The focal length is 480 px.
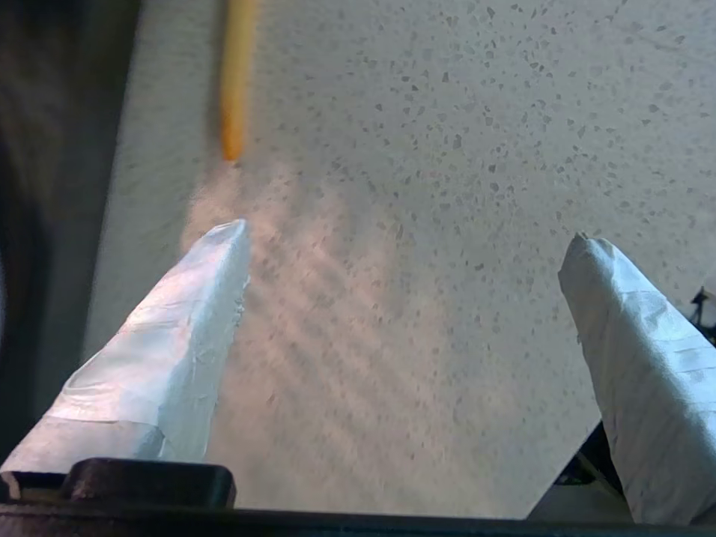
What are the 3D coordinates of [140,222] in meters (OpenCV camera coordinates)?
(-0.110, -0.024, 0.244)

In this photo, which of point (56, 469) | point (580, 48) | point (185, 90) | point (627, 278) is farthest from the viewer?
point (185, 90)

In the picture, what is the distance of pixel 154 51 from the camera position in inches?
8.51

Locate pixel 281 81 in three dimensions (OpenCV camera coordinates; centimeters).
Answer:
(-3.4, -8.2, 21.1)

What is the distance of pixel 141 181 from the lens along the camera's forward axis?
0.777ft

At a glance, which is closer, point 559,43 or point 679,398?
point 679,398

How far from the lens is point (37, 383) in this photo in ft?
0.699

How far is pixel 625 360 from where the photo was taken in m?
0.091

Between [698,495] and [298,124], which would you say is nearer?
[698,495]

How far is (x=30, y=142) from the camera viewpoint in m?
0.174

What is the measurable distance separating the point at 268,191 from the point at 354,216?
0.139 feet

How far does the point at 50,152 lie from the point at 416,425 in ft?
0.683

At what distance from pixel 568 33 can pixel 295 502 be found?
0.283 metres

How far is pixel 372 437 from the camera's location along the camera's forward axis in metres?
0.265

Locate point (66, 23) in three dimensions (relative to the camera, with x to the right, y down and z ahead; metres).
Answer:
(-0.096, -0.081, 0.159)

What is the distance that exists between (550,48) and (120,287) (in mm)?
235

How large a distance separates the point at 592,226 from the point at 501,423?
0.363 ft

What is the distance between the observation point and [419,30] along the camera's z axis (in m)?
0.195

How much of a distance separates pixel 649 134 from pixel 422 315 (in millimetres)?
122

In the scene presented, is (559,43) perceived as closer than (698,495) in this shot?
No

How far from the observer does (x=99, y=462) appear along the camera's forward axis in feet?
0.203

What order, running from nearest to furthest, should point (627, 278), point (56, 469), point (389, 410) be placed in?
point (56, 469), point (627, 278), point (389, 410)

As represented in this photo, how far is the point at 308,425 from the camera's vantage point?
27.1 cm
